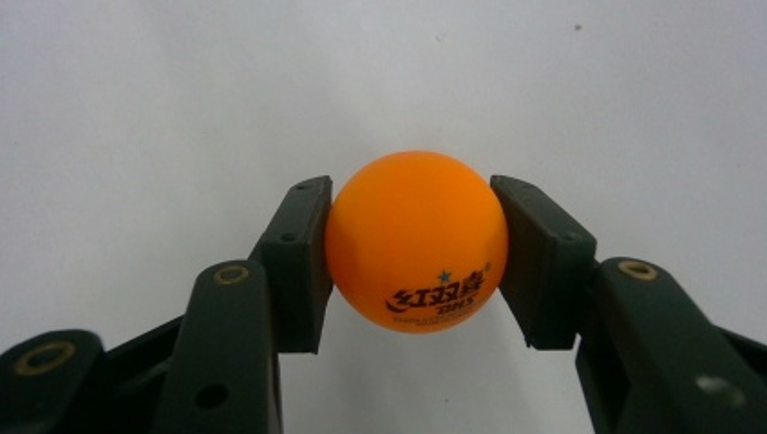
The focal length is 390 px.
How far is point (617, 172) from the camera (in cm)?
14.3
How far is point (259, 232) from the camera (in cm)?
15.6
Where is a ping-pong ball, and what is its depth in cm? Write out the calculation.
Location: (416, 241)
Opposite edges: (326, 242), (507, 242)
Apparent size = 507 - 326 = 181 px
Real size ≈ 4.1 cm
Distance from the camera = focal length × real size / apparent size = 390 × 4.1 / 181 = 8.8 cm
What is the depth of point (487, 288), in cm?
8.8
